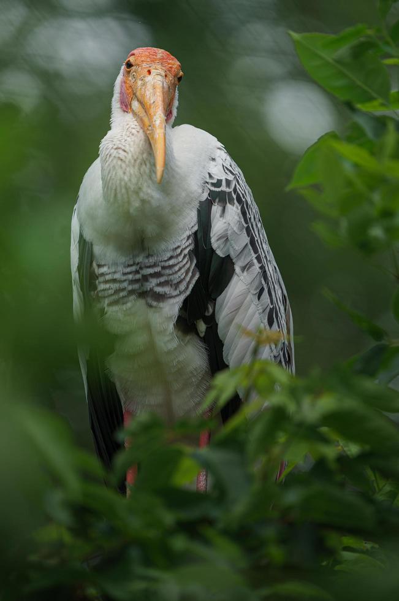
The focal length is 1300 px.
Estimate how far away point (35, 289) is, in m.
1.145
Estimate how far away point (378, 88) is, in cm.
144.4
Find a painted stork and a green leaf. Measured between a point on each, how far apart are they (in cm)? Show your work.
Painted stork: at (166, 259), depth ≈ 214.5 cm
Green leaf: at (342, 65), depth ≈ 144.0 cm
Difference in the image plane ≈ 28.7 cm
Depth difference = 214.5 - 144.0 = 70.5 cm
Total distance = √(difference in the image plane² + depth difference²) = √(28.7² + 70.5²) = 76.1 cm
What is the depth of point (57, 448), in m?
1.169
